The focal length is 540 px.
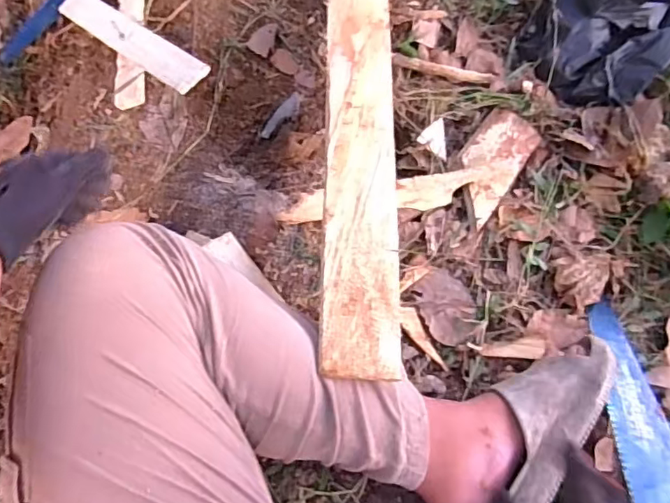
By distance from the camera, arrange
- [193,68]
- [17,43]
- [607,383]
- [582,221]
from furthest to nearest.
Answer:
[17,43] → [582,221] → [193,68] → [607,383]

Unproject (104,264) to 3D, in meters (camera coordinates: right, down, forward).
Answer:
(-0.203, 0.011, 0.473)

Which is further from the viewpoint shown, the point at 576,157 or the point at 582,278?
the point at 576,157

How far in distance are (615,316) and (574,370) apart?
0.602ft

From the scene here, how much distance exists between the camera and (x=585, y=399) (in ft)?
2.075

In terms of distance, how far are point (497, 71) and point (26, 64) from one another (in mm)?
813

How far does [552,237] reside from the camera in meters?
0.799

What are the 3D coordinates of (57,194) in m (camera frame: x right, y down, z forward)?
(-0.253, -0.053, 0.483)

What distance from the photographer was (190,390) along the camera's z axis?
1.578ft

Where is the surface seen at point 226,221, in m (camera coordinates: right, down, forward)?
(-0.145, -0.041, 0.719)

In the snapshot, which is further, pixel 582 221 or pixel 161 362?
pixel 582 221

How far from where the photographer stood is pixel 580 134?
0.865 metres

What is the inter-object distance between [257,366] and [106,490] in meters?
0.154

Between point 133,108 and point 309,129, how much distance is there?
0.255 meters

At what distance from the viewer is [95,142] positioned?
755 millimetres

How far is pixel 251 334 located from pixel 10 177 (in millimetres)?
253

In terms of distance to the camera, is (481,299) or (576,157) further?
(576,157)

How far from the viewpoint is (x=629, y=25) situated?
885 mm

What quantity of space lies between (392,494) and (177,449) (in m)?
0.292

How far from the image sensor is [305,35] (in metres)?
0.822

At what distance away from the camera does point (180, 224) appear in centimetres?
72.5

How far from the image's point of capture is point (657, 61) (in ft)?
2.895

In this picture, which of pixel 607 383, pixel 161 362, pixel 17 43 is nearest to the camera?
pixel 161 362
